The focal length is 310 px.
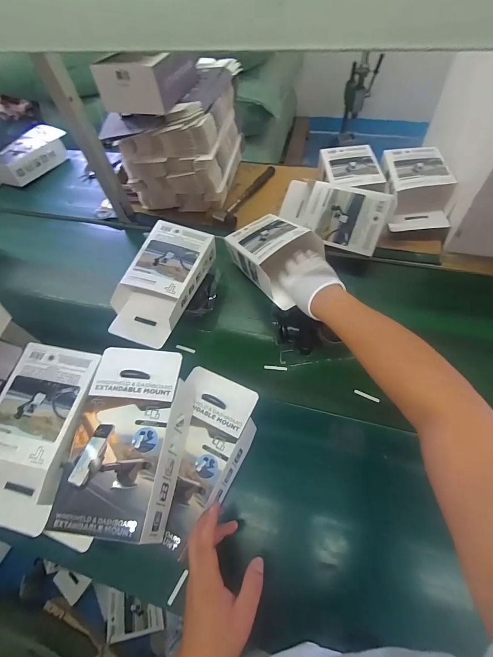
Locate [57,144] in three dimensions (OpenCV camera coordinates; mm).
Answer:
(-679, -661, 1114)

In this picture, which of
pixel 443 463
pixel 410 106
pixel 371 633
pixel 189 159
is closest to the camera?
pixel 443 463

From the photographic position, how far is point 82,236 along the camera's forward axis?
1.050 metres

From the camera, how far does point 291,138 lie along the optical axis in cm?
234.6

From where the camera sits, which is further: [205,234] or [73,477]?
[205,234]

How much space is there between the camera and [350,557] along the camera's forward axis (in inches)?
20.33

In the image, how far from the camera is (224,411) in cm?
51.9

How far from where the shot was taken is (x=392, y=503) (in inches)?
20.05

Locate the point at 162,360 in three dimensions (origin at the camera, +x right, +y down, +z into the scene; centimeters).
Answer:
(-13.3, 5.1, 49.2)

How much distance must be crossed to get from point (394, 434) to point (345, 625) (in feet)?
0.984

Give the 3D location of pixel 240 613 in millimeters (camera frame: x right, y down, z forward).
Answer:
(-7, 332, 362)

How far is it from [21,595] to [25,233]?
1156 millimetres

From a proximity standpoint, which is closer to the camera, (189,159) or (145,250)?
(145,250)

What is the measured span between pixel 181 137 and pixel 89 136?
208 millimetres

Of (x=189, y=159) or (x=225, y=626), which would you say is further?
(x=189, y=159)

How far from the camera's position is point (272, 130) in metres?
1.706

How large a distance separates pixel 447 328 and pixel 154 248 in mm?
683

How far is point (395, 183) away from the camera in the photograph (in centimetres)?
77.0

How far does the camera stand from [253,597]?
0.373 metres

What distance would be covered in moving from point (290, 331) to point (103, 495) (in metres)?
0.404

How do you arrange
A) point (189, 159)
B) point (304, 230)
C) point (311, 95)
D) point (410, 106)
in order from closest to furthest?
point (304, 230), point (189, 159), point (410, 106), point (311, 95)

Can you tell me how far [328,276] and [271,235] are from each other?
18.9cm

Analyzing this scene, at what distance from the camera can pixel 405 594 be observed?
463 mm
